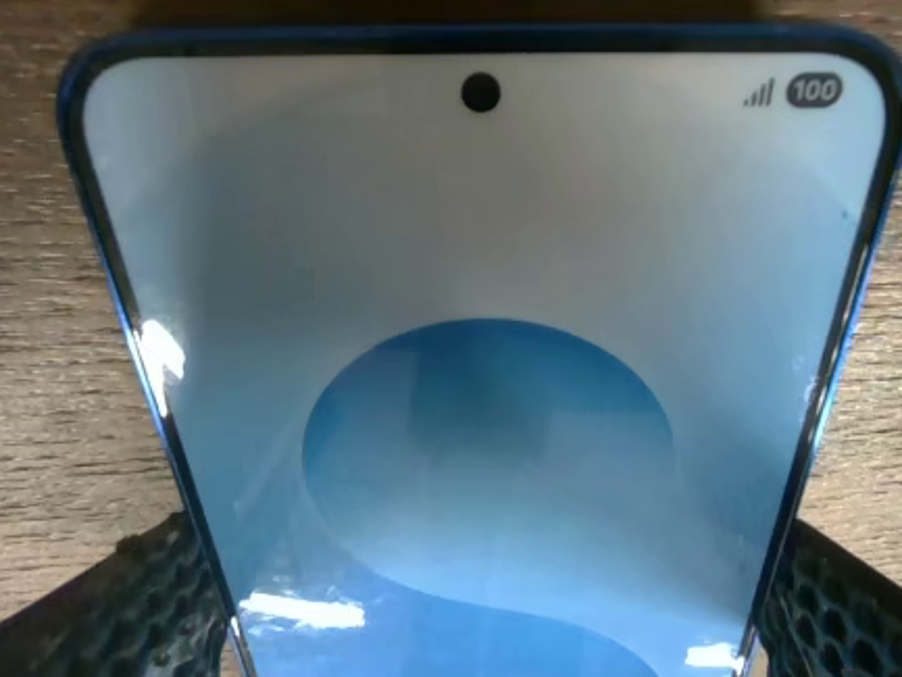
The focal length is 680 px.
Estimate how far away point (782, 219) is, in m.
0.064
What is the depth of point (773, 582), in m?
0.088
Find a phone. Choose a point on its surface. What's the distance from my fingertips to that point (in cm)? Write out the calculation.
Where the fingertips would meet: at (500, 550), depth ≈ 9.5 cm
Phone: at (490, 244), depth ≈ 6.5 cm
Ahead = object depth - fingertip depth = 6.5 - 9.5 = -3.0 cm
Right of the fingertips ≈ -0.1 cm
Down from the fingertips ≈ -4.0 cm
Straight-line distance = √(ahead² + right² + down²) = √((-3.0)² + (-0.1)² + (-4.0)²) = 5.0 cm
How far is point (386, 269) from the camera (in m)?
0.066
